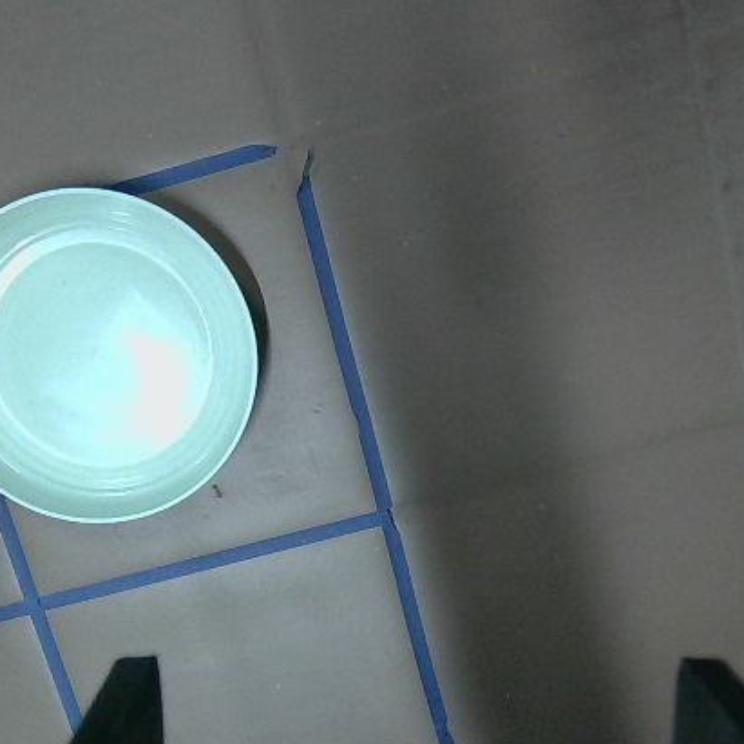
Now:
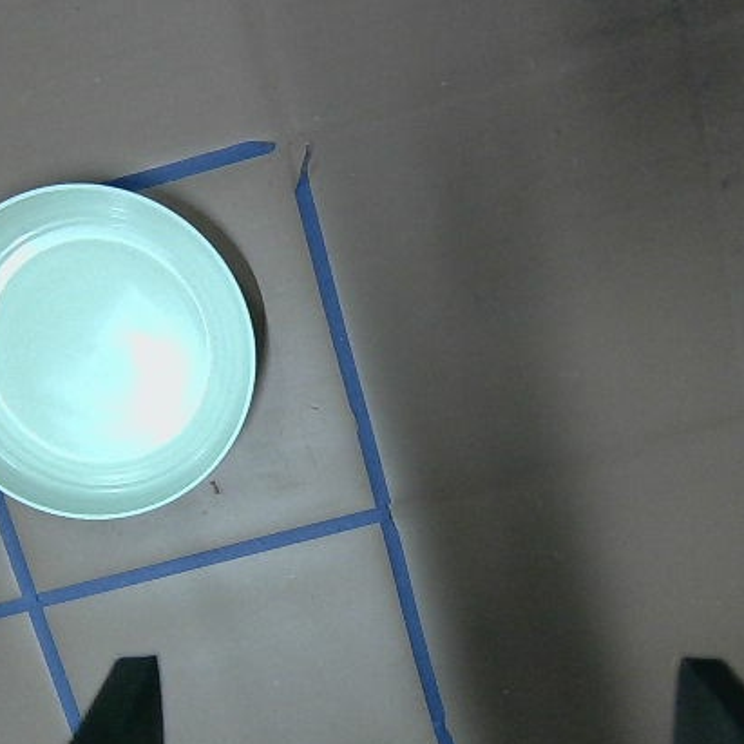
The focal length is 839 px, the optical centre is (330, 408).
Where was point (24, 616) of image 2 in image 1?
[26, 619]
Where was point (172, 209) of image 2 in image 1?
[174, 212]
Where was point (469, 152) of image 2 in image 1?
[471, 156]
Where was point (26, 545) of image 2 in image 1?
[28, 549]
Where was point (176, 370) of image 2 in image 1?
[178, 373]
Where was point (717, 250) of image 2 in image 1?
[718, 253]
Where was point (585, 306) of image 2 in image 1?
[587, 309]
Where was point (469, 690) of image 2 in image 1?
[471, 692]
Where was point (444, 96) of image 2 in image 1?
[445, 100]
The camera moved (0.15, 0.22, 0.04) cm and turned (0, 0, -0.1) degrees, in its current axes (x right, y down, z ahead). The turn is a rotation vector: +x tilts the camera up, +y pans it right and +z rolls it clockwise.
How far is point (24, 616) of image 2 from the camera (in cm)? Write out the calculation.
Match in image 1: (26, 619)
Lens distortion: small
Without the rotation = (26, 619) rotated by (0, 0, 0.1) degrees = (26, 618)
Parallax in x = 26 - 24 = 2 px, too small to triangulate
Estimated depth: about 54.3 cm
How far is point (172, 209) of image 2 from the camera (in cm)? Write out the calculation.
Match in image 1: (174, 212)
Lens distortion: small
Without the rotation = (174, 212) rotated by (0, 0, 0.1) degrees = (174, 212)
Parallax in y = 212 - 209 = 3 px, too small to triangulate
Estimated depth: about 49.8 cm
